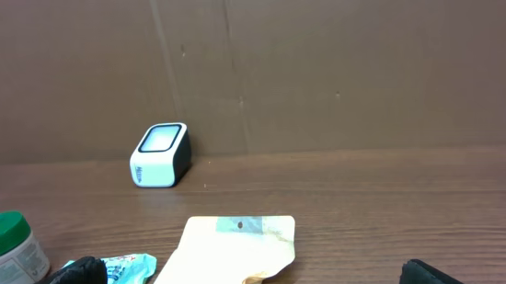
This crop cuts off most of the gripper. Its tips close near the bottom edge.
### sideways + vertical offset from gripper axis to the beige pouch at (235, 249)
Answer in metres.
left 0.028 metres and down 0.164 metres

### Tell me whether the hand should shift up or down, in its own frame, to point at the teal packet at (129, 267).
down

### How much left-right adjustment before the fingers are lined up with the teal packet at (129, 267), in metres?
left 0.149 metres

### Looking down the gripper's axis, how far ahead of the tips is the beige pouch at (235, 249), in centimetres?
20.4 centimetres

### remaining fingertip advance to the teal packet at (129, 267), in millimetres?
186 millimetres

